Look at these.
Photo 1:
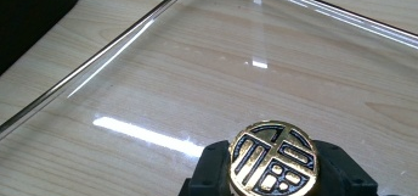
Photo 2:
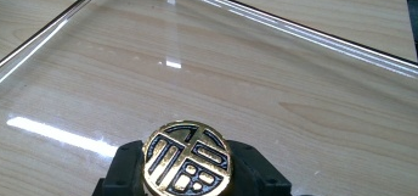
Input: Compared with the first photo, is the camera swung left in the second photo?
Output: No.
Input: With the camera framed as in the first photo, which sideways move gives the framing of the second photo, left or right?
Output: Right.
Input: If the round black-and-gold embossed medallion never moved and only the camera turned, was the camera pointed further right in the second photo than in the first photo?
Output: Yes.
